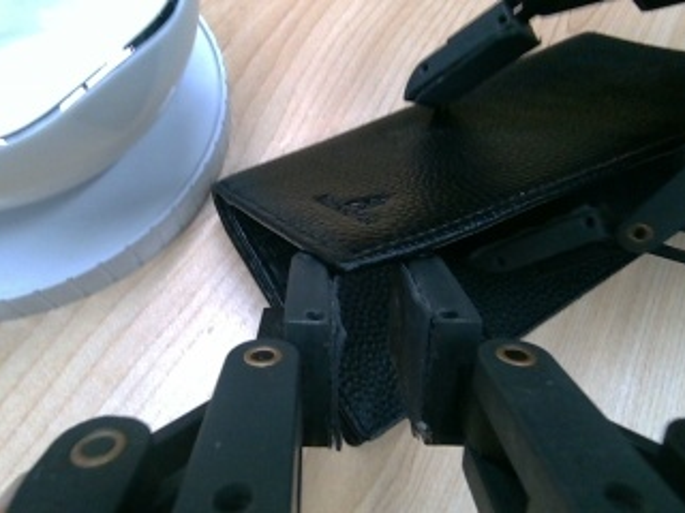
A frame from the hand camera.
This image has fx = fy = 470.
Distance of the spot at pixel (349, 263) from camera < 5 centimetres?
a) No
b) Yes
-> a)
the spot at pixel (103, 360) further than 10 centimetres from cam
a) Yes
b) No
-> a)
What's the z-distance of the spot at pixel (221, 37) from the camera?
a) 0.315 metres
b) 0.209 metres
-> b)
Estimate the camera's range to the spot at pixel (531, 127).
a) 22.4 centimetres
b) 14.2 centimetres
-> b)
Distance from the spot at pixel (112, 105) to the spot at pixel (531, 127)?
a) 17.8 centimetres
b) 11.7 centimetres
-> b)
